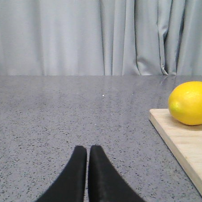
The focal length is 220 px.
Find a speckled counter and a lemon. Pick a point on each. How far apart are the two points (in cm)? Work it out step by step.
Speckled counter: at (34, 121), depth ~ 39.1 cm
Lemon: at (195, 102), depth ~ 30.2 cm
Difference in the image plane ~ 24.3 cm
Depth difference = 39.1 - 30.2 = 8.9 cm
Distance = sqrt(difference in the image plane**2 + depth difference**2) = sqrt(24.3**2 + 8.9**2) = 25.9 cm
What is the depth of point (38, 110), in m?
0.435
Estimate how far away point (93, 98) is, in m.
0.506
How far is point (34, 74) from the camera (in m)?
0.713
